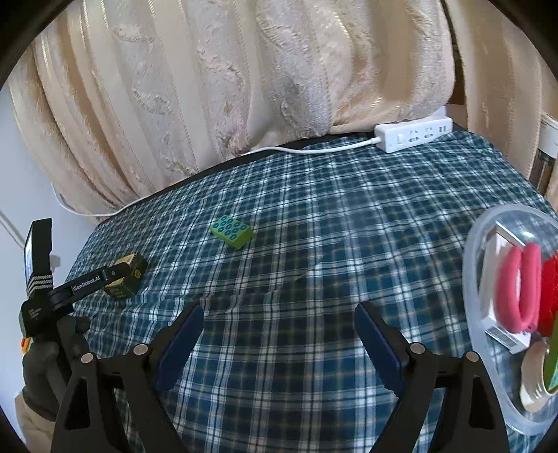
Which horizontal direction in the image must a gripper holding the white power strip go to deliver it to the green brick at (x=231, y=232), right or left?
Left.
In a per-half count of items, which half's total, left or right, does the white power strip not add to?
Left.
